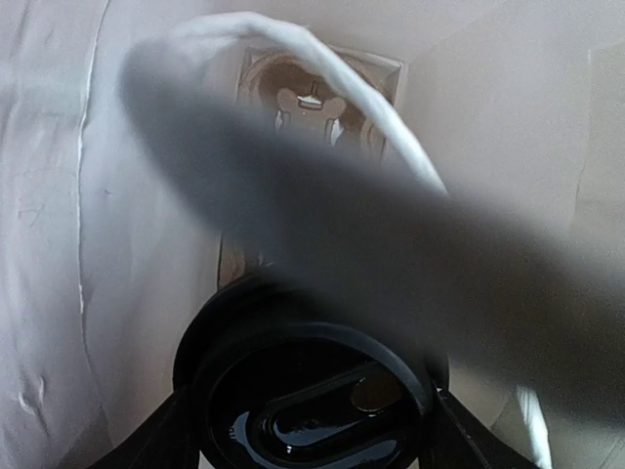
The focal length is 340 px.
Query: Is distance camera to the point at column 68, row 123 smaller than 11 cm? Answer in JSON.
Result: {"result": false}
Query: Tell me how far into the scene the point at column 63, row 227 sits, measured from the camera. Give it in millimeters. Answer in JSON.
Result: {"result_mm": 186}
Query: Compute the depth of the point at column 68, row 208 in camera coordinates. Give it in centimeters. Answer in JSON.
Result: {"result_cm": 18.6}
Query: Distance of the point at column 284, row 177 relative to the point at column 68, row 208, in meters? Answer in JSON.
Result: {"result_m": 0.146}
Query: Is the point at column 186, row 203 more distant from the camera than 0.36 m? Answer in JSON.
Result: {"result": false}
